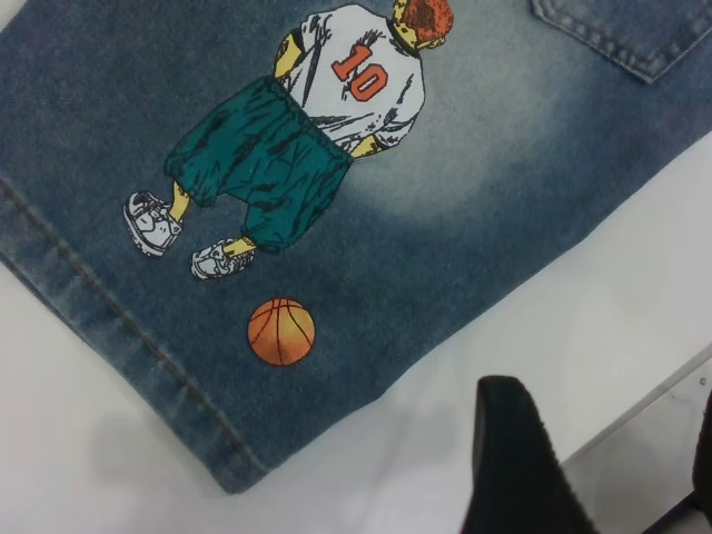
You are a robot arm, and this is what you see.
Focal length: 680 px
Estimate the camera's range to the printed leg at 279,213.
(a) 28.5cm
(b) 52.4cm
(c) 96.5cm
(a)
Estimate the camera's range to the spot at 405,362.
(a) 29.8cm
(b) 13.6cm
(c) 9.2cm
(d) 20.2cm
(a)
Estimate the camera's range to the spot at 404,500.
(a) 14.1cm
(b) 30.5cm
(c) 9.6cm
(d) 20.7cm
(b)
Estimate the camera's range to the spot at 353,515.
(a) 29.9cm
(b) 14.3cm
(a)
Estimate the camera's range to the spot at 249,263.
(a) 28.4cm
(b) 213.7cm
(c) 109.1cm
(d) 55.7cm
(a)
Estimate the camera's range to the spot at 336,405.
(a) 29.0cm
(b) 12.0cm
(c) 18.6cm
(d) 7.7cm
(a)
